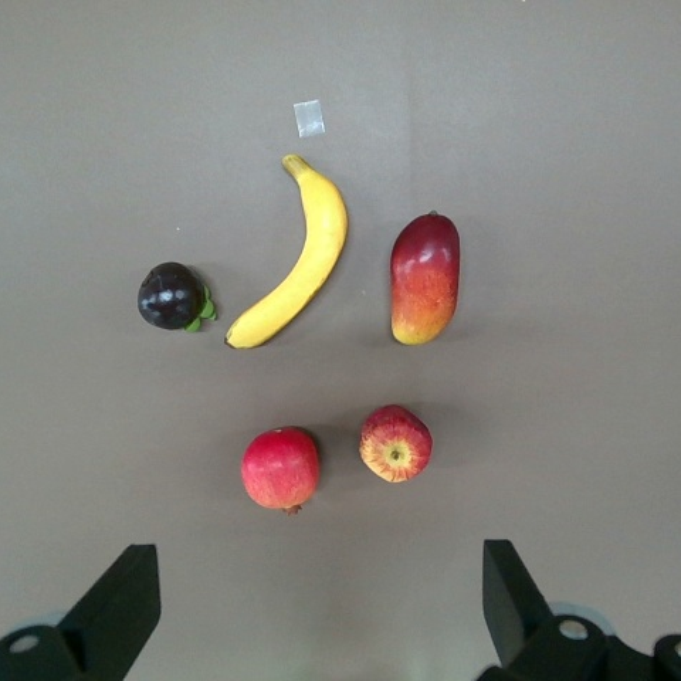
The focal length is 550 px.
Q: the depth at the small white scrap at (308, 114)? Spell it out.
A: Fifty centimetres.
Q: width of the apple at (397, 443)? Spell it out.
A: Seven centimetres.
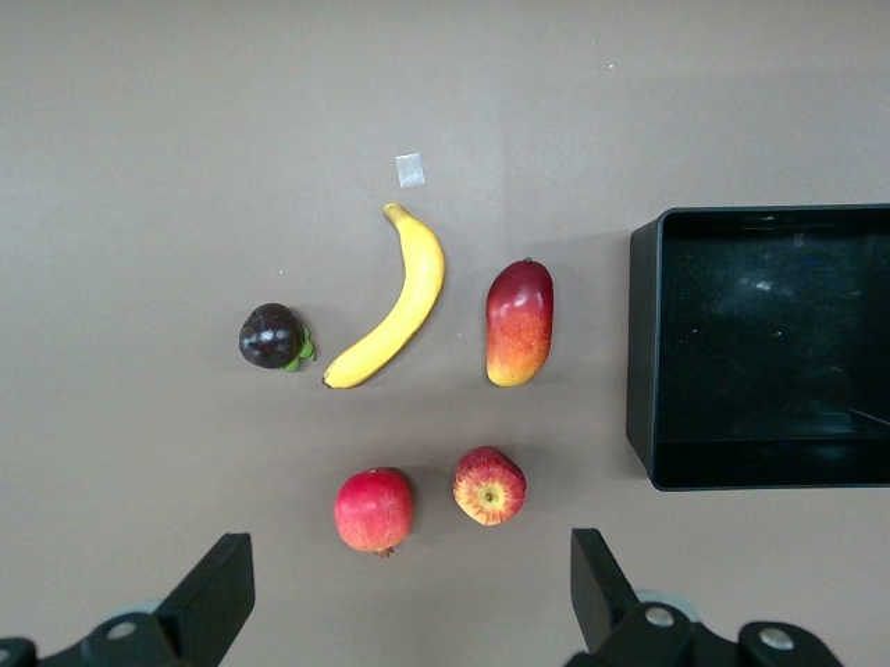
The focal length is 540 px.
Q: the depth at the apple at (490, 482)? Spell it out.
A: Fifty centimetres.
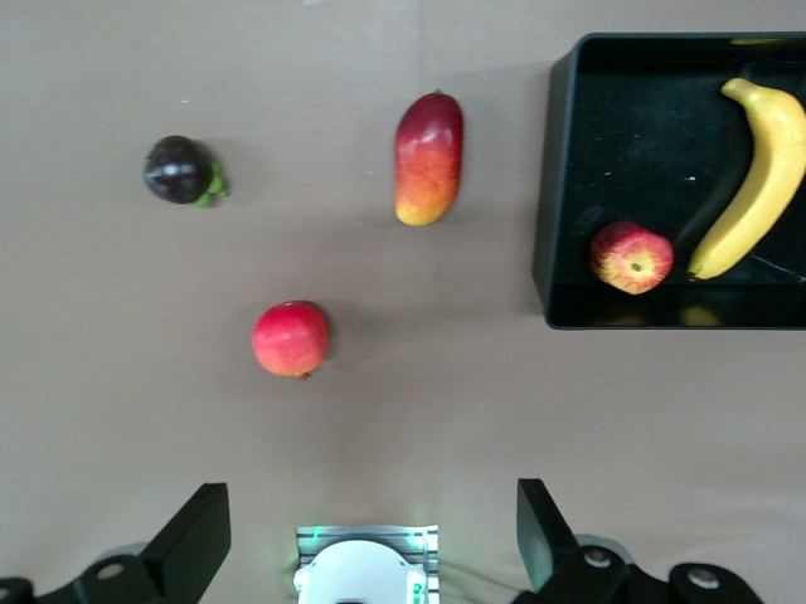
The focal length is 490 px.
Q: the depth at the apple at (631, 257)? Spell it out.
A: Forty-six centimetres.
